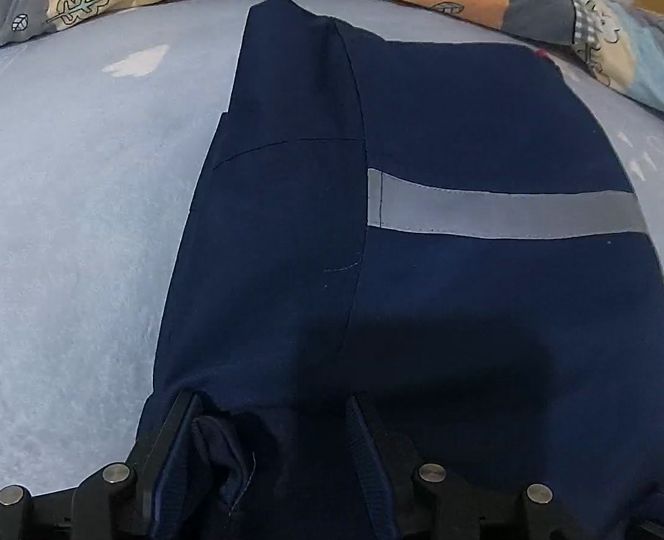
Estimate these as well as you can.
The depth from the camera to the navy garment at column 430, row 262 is 6 inches.
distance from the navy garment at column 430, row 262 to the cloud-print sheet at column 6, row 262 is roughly 10 inches
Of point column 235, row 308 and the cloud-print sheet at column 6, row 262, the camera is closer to point column 235, row 308.
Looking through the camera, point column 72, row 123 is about 10 inches away.
